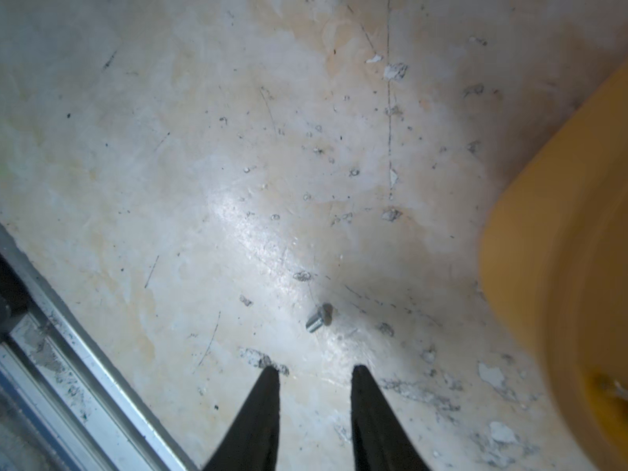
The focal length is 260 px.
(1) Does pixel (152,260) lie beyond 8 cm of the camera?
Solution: Yes.
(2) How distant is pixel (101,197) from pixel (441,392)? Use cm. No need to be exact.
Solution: approx 20 cm
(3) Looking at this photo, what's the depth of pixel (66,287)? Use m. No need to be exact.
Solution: 0.15 m, roughly.
